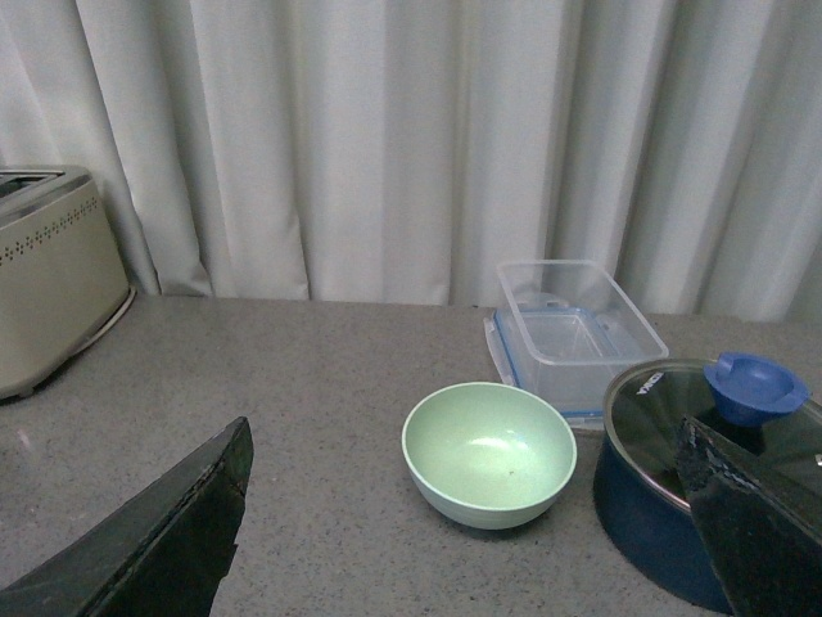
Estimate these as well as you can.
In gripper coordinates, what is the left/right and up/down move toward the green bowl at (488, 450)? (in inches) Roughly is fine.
2in to the right / 10in down.
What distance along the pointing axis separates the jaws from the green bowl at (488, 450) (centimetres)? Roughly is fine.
25cm.
